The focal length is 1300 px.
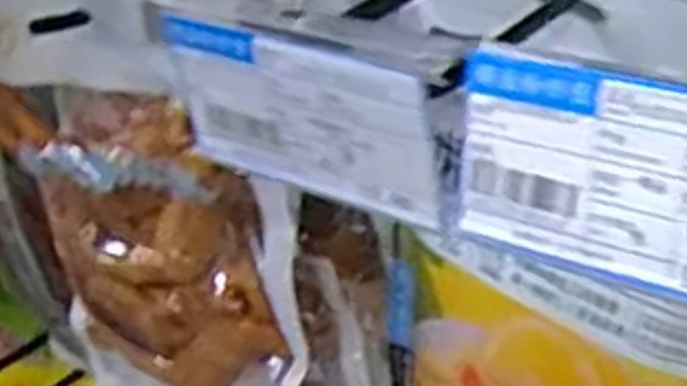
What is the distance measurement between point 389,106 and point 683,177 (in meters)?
0.071

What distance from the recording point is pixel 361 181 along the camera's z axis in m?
0.293

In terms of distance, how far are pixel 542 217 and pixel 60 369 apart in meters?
0.549

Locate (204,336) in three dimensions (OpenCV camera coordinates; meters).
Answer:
(-0.053, 0.055, 0.502)

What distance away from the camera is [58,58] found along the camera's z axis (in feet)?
1.537

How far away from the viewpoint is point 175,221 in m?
0.471

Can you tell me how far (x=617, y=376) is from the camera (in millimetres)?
391

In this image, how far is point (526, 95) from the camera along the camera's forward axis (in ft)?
0.824

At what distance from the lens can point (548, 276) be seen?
40.2cm

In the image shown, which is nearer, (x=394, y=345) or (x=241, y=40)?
(x=241, y=40)

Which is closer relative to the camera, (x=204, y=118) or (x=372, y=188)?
(x=372, y=188)

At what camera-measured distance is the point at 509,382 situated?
1.404ft

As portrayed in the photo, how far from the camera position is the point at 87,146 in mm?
478

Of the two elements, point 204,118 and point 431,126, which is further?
point 204,118

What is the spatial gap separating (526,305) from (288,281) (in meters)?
0.089

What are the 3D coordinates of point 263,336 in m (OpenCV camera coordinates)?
(-0.028, 0.052, 0.469)

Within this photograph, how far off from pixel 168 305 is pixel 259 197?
0.080 metres

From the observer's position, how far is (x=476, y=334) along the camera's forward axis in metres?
0.438

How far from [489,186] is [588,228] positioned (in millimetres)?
24

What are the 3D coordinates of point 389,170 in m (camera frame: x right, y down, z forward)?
(0.010, -0.005, 0.287)

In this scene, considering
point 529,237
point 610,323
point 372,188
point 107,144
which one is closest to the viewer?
point 529,237

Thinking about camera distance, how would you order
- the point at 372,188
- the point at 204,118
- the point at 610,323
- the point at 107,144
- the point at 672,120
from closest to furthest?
the point at 672,120, the point at 372,188, the point at 204,118, the point at 610,323, the point at 107,144

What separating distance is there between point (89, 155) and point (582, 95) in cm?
27.6
